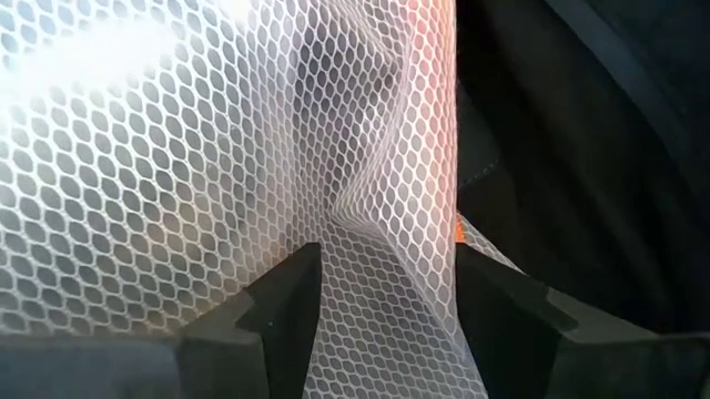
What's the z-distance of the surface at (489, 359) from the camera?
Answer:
around 8.1cm
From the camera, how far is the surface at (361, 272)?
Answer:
around 11.2cm
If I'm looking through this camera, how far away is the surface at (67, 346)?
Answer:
around 3.3cm
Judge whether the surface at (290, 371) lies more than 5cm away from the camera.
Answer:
yes
